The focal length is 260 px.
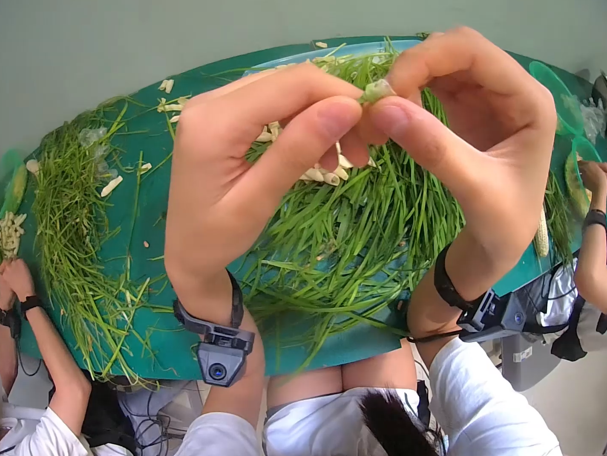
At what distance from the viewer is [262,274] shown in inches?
14.13

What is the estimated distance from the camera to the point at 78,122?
43.8 cm

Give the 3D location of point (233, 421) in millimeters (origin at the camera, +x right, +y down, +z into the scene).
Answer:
(-64, 188, 195)

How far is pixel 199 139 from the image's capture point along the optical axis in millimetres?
80

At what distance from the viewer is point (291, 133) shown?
0.285ft

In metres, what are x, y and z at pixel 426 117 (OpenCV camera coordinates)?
(0.044, -0.038, 0.079)

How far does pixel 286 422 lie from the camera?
397mm

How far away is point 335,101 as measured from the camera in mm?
82

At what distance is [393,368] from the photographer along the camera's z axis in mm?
465

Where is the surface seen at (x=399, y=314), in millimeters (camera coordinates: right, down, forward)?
(138, 123, 341)

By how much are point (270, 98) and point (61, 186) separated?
54.4 cm

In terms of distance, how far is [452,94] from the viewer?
0.106 metres

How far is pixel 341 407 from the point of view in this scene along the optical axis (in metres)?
0.416
